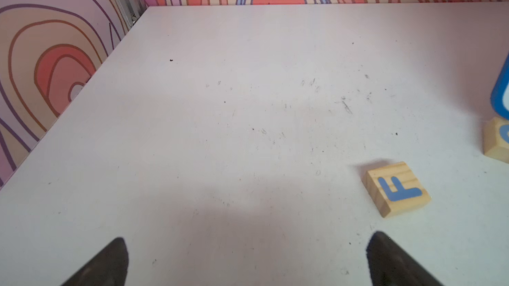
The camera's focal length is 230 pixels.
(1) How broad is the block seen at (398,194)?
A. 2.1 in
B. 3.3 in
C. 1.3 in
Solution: C
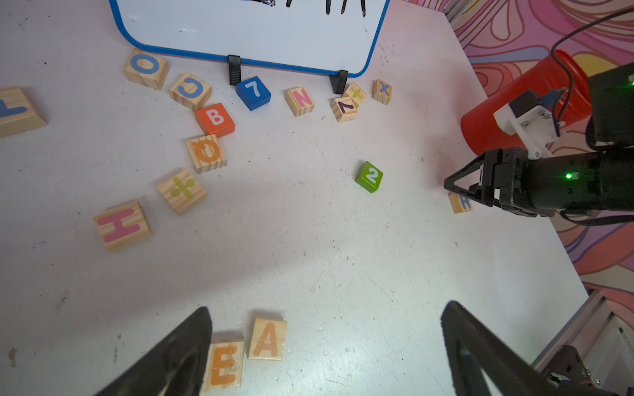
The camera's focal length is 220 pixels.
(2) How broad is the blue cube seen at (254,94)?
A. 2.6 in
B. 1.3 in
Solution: B
